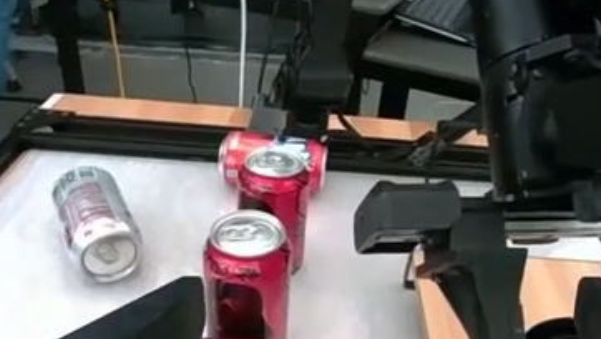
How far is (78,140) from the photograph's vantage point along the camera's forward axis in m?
0.71

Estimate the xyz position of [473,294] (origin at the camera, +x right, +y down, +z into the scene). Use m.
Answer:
(0.067, 0.048, 0.201)

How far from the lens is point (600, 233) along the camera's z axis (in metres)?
0.22

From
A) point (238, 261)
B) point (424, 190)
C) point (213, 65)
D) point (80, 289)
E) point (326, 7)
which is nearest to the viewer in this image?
point (424, 190)

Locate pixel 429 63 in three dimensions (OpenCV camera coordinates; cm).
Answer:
(22.4, -18.2, 93.2)

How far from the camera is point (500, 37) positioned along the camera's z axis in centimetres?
23.7

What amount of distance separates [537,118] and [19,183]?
0.60 m

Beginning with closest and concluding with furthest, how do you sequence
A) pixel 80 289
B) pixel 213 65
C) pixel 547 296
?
pixel 547 296 < pixel 80 289 < pixel 213 65

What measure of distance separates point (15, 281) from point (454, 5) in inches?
38.12

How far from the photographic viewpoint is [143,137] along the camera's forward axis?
0.73 meters

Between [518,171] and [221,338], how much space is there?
27.7 cm

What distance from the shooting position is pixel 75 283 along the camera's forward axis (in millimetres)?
508

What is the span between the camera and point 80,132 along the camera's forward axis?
734mm

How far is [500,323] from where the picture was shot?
0.659ft

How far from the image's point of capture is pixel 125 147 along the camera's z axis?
0.71m

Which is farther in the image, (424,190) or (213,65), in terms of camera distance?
(213,65)

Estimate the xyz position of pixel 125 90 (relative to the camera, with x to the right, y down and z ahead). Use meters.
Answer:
(-0.869, -0.389, 2.771)

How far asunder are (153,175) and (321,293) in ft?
0.92

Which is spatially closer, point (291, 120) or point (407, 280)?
point (407, 280)

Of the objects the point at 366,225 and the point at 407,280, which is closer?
the point at 366,225

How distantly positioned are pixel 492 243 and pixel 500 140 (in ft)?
0.17

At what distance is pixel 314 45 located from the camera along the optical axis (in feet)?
2.02

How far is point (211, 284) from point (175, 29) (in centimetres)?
316.9
